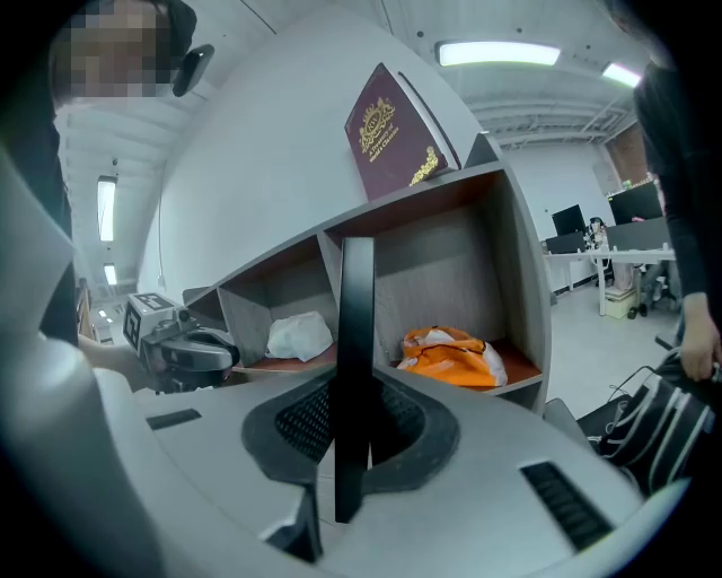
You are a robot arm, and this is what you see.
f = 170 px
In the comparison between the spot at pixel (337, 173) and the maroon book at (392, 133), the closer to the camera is the maroon book at (392, 133).
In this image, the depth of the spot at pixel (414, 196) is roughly 189 millimetres.
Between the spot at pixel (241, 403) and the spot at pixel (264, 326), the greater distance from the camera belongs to the spot at pixel (264, 326).
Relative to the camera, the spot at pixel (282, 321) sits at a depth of 341 millimetres.
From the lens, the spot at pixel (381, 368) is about 92 millimetres away.
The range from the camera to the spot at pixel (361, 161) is 266 millimetres.
